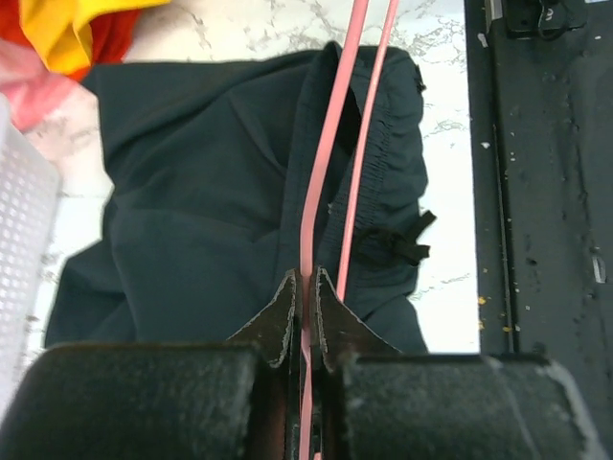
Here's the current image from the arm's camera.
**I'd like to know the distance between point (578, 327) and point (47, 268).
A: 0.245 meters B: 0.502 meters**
B

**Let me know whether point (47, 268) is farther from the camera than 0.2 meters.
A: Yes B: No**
A

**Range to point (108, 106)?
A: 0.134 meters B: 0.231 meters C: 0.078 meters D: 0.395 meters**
D

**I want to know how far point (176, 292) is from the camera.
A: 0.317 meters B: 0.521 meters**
A

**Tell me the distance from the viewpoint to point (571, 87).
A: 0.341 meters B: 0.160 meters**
A

